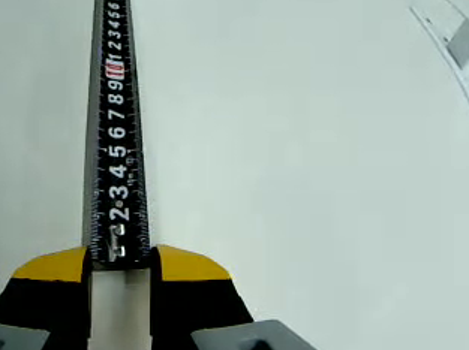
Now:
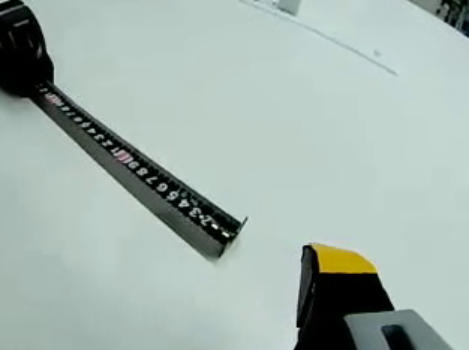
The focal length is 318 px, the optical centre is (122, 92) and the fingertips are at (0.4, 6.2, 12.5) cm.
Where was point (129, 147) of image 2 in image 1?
[131, 65]
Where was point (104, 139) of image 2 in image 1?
[116, 40]
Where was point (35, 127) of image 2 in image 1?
out of view
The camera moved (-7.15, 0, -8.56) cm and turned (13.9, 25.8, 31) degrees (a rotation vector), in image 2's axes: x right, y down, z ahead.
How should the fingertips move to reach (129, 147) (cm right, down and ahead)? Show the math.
In image 1: (131, 65)
Lens distortion: small
Without the rotation = (131, 65) rotated by (-13.9, -25.8, -31) degrees = (-10, 182)
Parallax in x = -10 − 129 = -139 px
Pixels from centre = -10 − 122 = -132 px
Depth = (focal length × move right − pixels from centre × move ahead) ÷ parallax = (318 × (-7.15) − (-132) × (-8.56)) ÷ (-139) = (-2273.7 − 1129.92) ÷ (-139) = -3403.62 ÷ (-139) = 24.5 cm
Right of the camera = (x − centre x) × depth ÷ focal length = (129 − 122) × 24.5 ÷ 318 = 0.5 cm
Down from the camera = (y − centre y) × depth ÷ focal length = (147 − 92) × 24.5 ÷ 318 = 4.2 cm
From the fingertips = (right, down, depth) − fingertips = (0.5, 4.2, 24.5) − (0.4, 6.2, 12.5) = (0.1, -2.0, 12.0) cm
Would closing now pinch that exact spot? no
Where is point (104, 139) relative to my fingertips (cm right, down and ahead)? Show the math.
In image 1: (116, 40)
Lens distortion: small
Without the rotation = (116, 40) rotated by (-13.9, -25.8, -31) degrees = (-40, 167)
Parallax in x = -40 − 104 = -144 px
Pixels from centre = -40 − 122 = -162 px
Depth = (focal length × move right − pixels from centre × move ahead) ÷ parallax = (318 × (-7.15) − (-162) × (-8.56)) ÷ (-144) = (-2273.7 − 1386.72) ÷ (-144) = -3660.42 ÷ (-144) = 25.4 cm
Right of the camera ≈ -1.5 cm
Down from the camera ≈ 3.9 cm
From the fingertips = (right, down, depth) − fingertips = (-1.5, 3.9, 25.4) − (0.4, 6.2, 12.5) = (-1.9, -2.3, 12.9) cm
Would closing now pinch that exact spot? no
